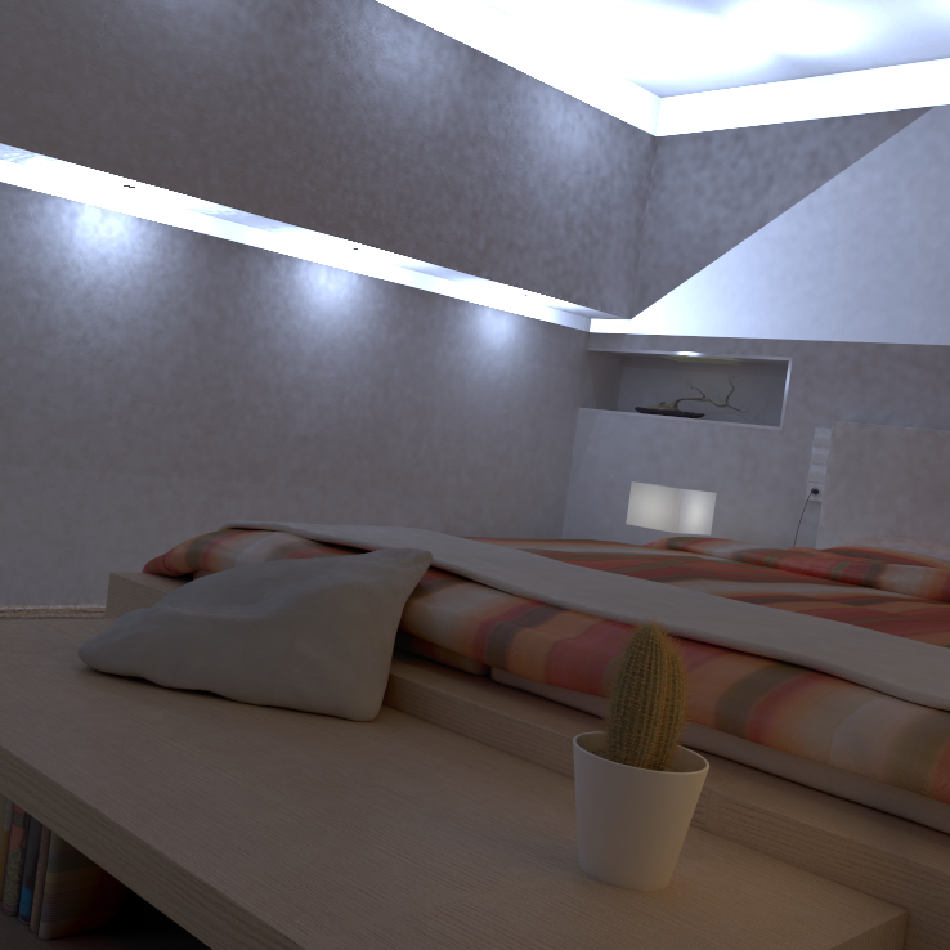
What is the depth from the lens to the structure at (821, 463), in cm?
447.8
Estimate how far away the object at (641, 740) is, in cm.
122.1
